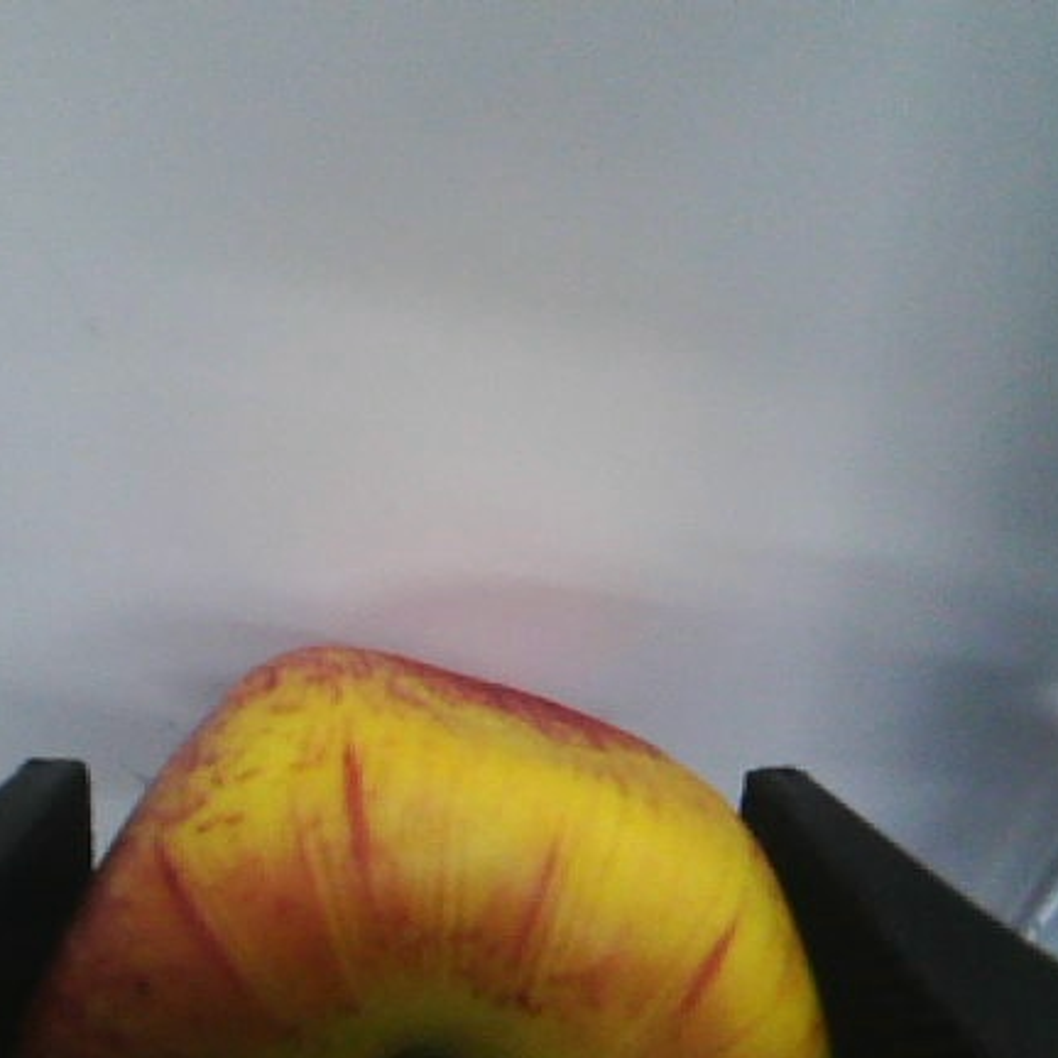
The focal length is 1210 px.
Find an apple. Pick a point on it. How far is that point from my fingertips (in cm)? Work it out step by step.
Where the fingertips would meet: at (430, 854), depth ≈ 12.0 cm
Apple: at (415, 919), depth ≈ 8.8 cm
Ahead = object depth - fingertip depth = 8.8 - 12.0 = -3.2 cm
Right of the fingertips ≈ -0.1 cm
Down from the fingertips ≈ -0.3 cm
Total distance = √(ahead² + right² + down²) = √((-3.2)² + (-0.1)² + (-0.3)²) = 3.2 cm
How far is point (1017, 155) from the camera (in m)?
0.120
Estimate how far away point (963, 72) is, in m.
0.117
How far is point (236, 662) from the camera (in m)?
0.146
